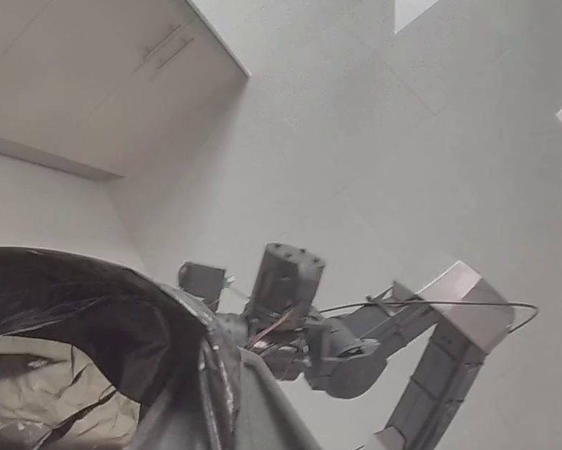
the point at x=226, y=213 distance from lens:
4ft
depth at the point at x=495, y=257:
4ft
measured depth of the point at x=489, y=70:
4ft
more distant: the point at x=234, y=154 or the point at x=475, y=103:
the point at x=234, y=154
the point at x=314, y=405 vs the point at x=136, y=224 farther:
the point at x=136, y=224
